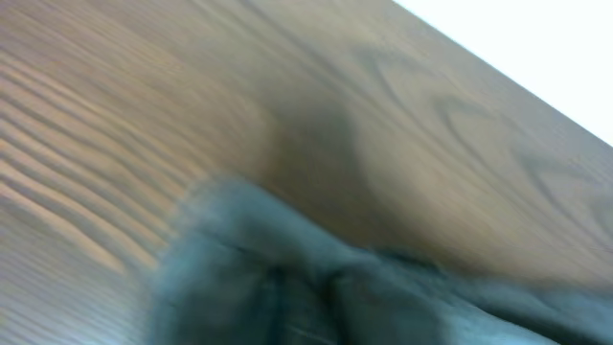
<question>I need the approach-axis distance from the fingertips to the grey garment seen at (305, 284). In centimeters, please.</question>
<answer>Around 8.2 centimeters to go.</answer>
